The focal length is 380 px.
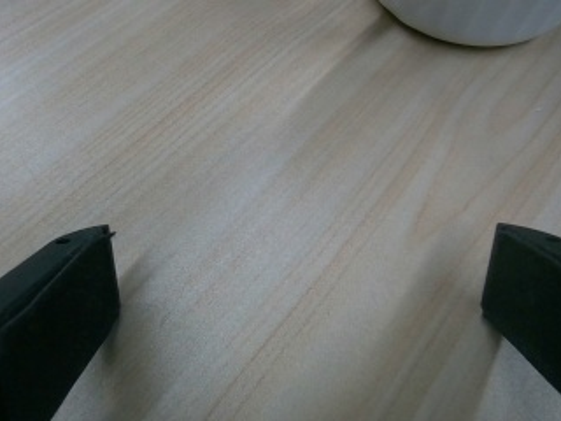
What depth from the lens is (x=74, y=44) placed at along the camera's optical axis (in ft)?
0.456

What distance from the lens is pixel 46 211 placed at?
10.9 cm

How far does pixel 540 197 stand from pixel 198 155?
0.351ft

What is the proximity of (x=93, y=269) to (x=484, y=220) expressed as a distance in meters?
0.106

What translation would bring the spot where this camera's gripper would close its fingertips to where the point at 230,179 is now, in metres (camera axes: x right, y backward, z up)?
(-0.022, -0.003, 0.017)

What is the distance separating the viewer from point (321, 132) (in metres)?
0.126

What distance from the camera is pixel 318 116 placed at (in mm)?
129

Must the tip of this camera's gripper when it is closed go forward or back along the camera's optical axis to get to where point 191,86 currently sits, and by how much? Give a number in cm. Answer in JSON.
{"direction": "forward", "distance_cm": 1.9}

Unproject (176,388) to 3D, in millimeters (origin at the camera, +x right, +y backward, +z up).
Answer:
(-25, -91, -43)

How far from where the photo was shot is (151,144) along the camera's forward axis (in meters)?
0.121

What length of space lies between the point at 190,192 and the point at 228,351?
0.047 metres

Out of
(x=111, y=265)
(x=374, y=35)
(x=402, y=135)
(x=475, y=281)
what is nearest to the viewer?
(x=111, y=265)

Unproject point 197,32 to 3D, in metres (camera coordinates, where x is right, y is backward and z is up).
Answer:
(-0.032, -0.144, 0.068)

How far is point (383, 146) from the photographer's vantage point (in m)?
0.124

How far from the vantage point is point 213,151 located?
12.1 cm

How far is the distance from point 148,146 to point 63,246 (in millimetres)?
56

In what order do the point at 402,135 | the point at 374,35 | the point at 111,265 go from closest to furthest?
the point at 111,265 < the point at 402,135 < the point at 374,35

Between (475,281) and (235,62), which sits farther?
(235,62)

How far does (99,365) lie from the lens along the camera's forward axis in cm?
9.2

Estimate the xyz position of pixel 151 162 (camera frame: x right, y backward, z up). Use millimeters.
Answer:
(-40, -118, 15)

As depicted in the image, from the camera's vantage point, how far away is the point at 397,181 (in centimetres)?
11.9

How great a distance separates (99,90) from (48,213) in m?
0.048

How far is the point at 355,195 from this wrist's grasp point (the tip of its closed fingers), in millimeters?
20

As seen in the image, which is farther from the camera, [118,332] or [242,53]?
[242,53]

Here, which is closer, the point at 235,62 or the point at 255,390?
the point at 255,390

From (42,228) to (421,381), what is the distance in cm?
11.0

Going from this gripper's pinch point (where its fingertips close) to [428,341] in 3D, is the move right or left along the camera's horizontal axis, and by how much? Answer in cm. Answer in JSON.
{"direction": "right", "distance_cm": 3.2}
